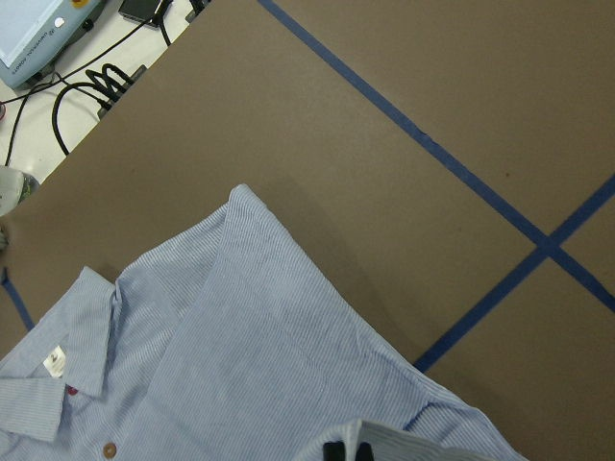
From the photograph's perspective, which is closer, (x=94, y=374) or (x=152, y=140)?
(x=94, y=374)

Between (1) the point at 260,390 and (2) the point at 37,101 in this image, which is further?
(2) the point at 37,101

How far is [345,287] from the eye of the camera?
35.2 cm

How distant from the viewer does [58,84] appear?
63.5cm

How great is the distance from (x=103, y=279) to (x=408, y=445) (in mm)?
334

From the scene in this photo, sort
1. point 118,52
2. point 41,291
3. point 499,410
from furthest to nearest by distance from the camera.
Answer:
point 118,52 > point 41,291 > point 499,410

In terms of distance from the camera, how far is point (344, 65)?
401 millimetres

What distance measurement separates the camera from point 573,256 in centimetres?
30.9

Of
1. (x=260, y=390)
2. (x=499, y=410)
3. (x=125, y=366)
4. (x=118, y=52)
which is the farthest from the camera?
(x=118, y=52)

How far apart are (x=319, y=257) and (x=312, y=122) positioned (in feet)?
0.41

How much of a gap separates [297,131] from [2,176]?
1.201ft

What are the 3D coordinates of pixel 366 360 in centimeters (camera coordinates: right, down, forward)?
(4.2, 9.5, 32.1)

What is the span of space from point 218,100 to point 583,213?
1.080 feet

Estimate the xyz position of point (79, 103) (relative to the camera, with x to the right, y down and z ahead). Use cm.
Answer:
(-32.1, -17.6, 62.1)

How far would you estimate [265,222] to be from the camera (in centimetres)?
36.7

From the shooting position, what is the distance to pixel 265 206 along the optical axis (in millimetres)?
369

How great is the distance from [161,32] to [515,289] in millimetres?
527

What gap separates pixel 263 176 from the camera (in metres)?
0.40

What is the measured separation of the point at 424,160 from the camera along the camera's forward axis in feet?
1.17

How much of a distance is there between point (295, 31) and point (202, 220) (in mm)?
202

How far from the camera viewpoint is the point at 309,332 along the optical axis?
13.38 inches

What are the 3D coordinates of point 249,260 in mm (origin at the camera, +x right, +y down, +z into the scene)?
(-50, 27, 372)
